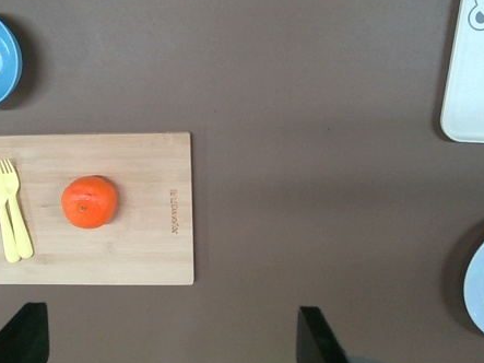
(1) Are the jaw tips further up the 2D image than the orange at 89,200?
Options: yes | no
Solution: no
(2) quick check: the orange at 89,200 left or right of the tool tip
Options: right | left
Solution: left
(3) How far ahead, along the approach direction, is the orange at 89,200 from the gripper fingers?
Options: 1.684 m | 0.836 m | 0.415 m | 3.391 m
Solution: 0.415 m
